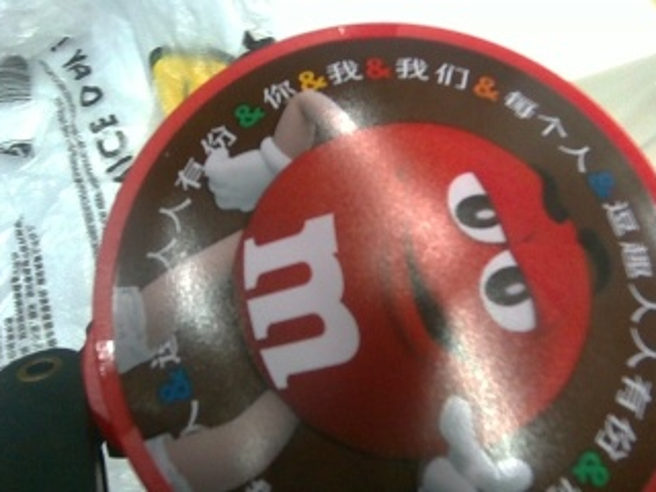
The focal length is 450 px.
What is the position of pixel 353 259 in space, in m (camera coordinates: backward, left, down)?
(-0.061, -0.003, 0.002)

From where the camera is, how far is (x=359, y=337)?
0.06m

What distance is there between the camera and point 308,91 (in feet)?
0.22

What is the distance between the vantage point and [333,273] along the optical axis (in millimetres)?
60

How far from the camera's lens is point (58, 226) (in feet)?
0.68

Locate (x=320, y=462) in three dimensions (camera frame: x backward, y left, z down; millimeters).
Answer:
(-56, 1, 27)

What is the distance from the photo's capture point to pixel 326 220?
62 millimetres

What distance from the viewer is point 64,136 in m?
0.22

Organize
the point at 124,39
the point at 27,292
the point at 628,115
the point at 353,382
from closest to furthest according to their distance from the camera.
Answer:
the point at 353,382, the point at 27,292, the point at 628,115, the point at 124,39

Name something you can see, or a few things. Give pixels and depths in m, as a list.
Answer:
- round red candy tub (392,277): 0.060 m

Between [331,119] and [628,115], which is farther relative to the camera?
[628,115]

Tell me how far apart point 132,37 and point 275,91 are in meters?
0.23

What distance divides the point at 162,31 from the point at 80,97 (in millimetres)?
55

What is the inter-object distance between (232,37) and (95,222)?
0.359 ft

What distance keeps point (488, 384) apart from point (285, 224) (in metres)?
0.03

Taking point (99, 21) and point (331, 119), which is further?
point (99, 21)

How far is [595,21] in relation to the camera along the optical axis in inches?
11.61

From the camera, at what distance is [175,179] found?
62 mm
